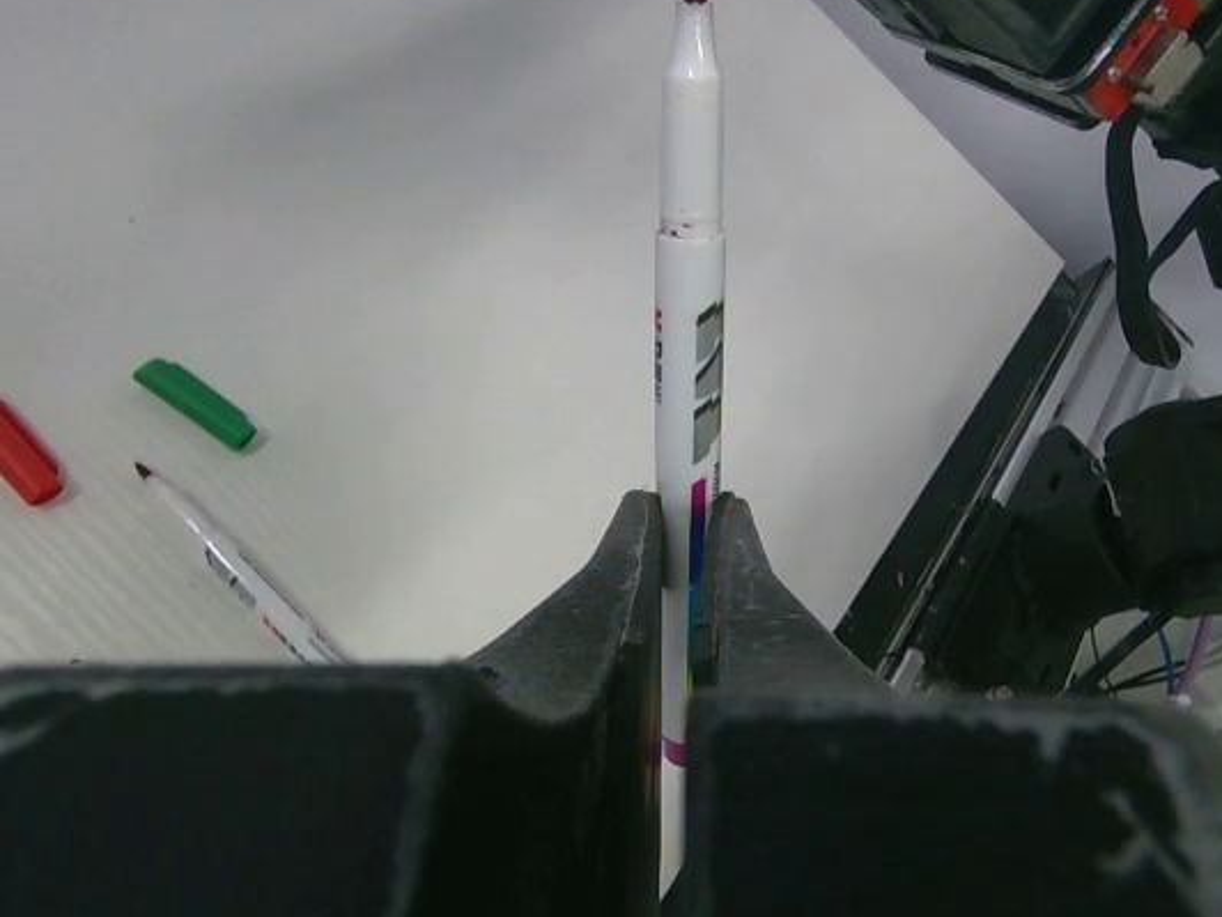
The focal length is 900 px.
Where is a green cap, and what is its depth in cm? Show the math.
Pixel: (171, 382)
Endpoints: (144, 363), (251, 439)
Span in pixels = sqrt((251 - 144)^2 + (439 - 363)^2) = 131 px
Physical span: about 4.4 cm
Depth = focal length * physical span / span in pixels = 900 * 4.4 / 131 = 30.2 cm
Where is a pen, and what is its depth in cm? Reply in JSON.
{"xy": [692, 235], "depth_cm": 12.0}
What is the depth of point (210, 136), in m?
0.365
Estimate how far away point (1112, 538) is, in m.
0.425
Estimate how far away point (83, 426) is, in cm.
29.9
